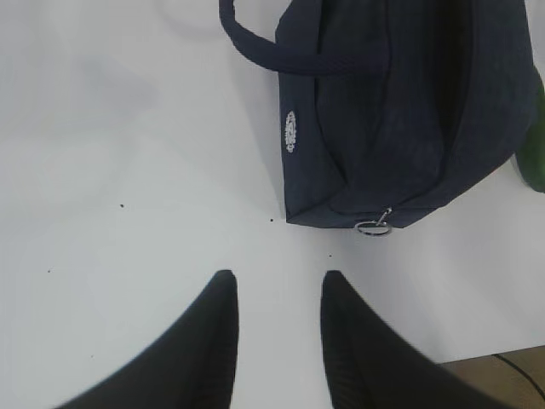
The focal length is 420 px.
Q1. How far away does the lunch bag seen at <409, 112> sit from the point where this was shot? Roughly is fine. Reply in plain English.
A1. In camera coordinates, the lunch bag seen at <409, 112> has a depth of 0.24 m.

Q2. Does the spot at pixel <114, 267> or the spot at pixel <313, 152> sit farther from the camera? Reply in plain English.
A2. Of the spot at pixel <114, 267> and the spot at pixel <313, 152>, the one farther from the camera is the spot at pixel <114, 267>.

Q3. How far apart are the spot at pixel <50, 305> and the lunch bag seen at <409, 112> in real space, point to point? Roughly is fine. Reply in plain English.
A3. The spot at pixel <50, 305> and the lunch bag seen at <409, 112> are 0.32 m apart.

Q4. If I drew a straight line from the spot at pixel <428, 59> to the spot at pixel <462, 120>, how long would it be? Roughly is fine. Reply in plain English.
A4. The segment joining the spot at pixel <428, 59> and the spot at pixel <462, 120> has a length of 0.04 m.

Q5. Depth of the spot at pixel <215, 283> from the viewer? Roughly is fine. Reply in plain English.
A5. In this image, the depth of the spot at pixel <215, 283> is roughly 0.11 m.

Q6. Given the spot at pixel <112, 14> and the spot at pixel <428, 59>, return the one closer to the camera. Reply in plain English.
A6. Comparing how far the spot at pixel <112, 14> and the spot at pixel <428, 59> are from the camera, the nearer is the spot at pixel <428, 59>.

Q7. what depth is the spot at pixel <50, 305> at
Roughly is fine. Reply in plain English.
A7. In this image, the depth of the spot at pixel <50, 305> is roughly 0.35 m.

